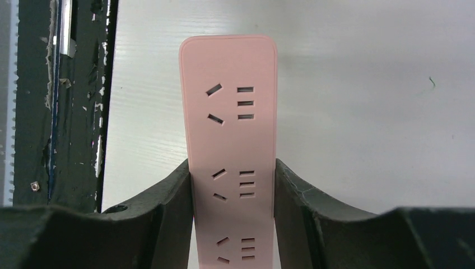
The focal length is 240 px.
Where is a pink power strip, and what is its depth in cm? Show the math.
Pixel: (231, 106)
Edges: (187, 152), (275, 152)
Apparent size = 275 - 187 = 88 px
Actual size ~ 4.3 cm
Depth = focal length * actual size / apparent size = 240 * 4.3 / 88 = 11.7 cm
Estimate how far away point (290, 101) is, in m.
0.226
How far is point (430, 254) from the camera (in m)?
0.031
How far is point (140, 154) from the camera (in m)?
0.258
